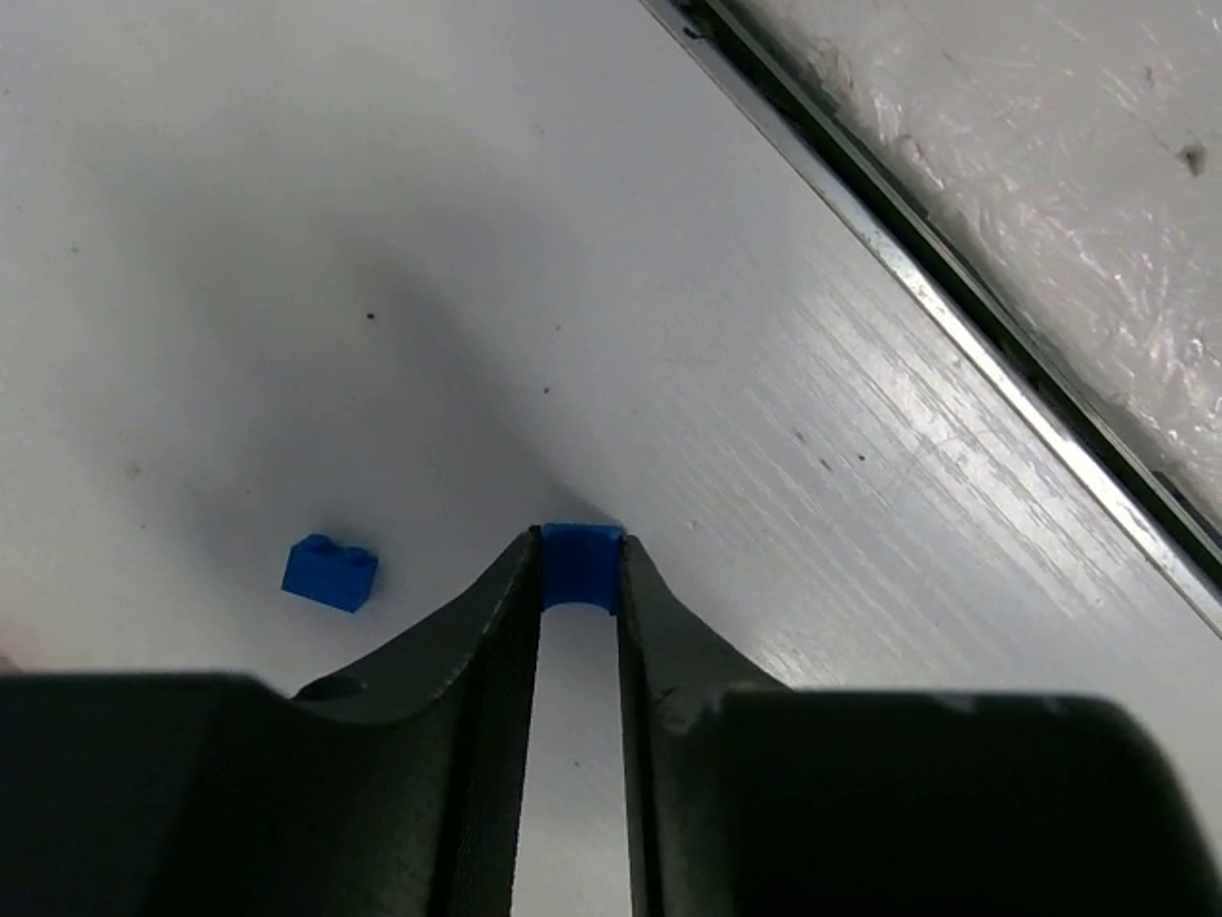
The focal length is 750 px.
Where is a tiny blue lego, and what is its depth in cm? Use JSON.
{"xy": [575, 570], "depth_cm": 14.7}
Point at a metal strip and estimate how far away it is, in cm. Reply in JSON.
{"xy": [957, 325], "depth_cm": 14.0}
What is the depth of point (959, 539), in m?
0.148
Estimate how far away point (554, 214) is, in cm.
14.1
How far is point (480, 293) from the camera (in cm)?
14.4
